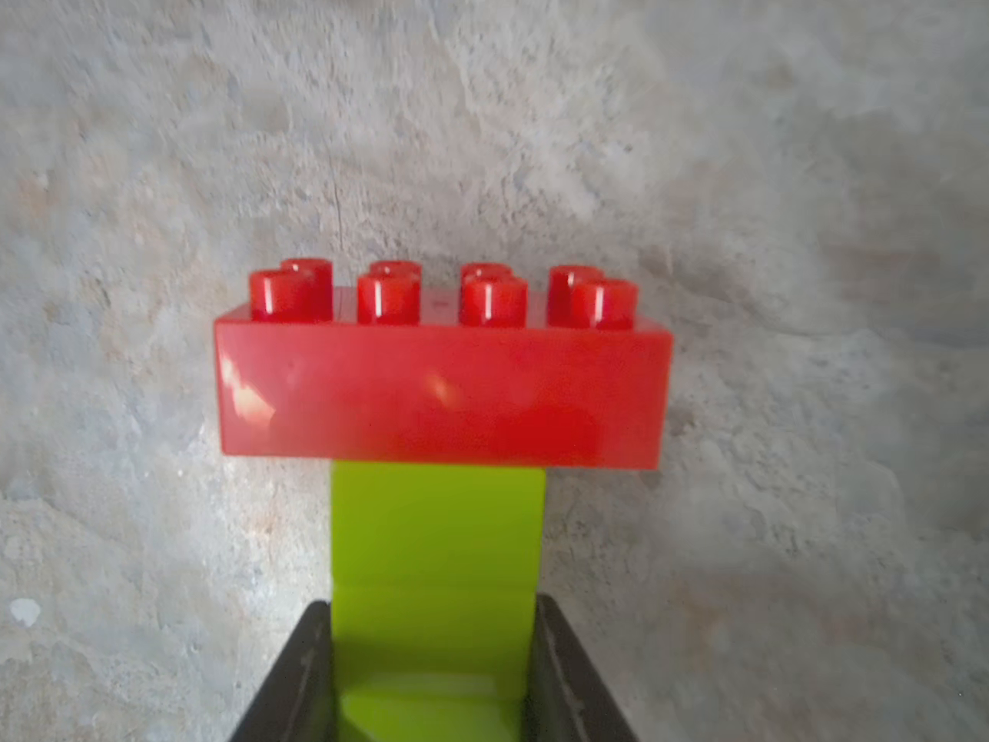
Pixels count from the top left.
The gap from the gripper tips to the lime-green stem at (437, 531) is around 0.03 m.
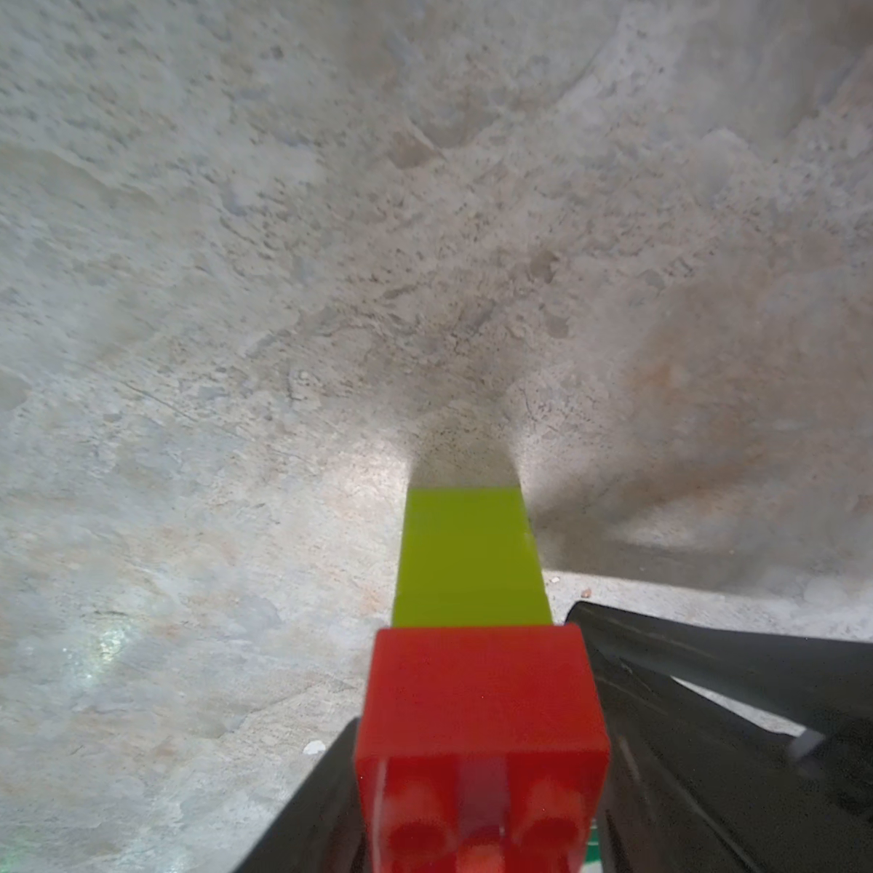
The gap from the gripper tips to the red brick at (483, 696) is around 0.03 m.
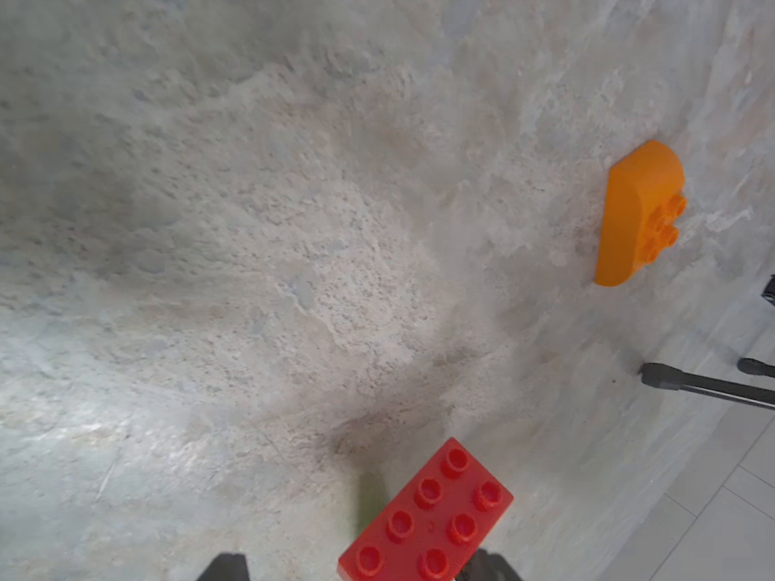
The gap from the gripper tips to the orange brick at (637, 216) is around 0.19 m.
